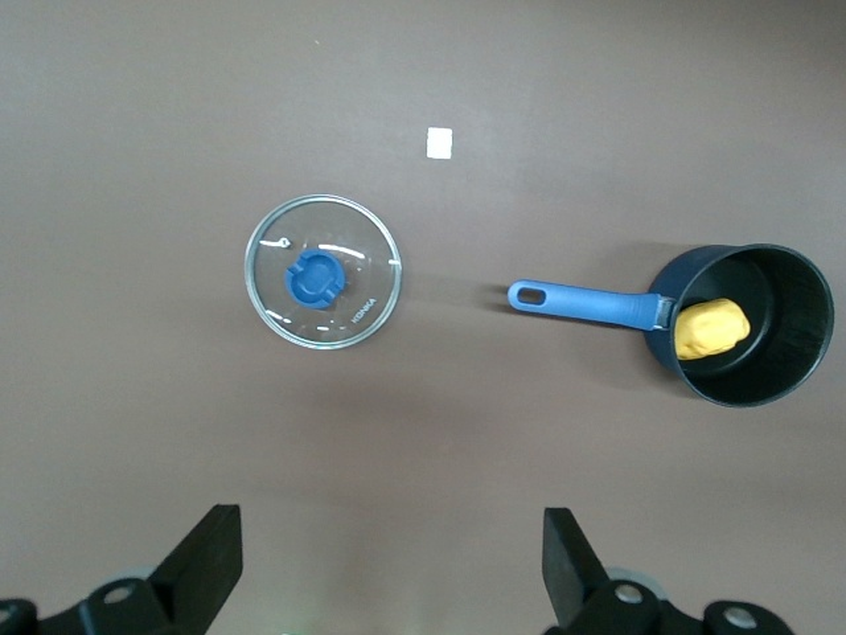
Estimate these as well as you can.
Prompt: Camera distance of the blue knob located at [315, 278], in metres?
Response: 0.524 m.

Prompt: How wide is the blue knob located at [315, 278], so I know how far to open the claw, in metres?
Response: 0.054 m.

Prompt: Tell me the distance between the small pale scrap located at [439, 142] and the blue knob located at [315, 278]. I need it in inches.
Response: 7.7 in.

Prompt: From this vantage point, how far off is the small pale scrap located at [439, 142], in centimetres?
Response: 54.7 cm.

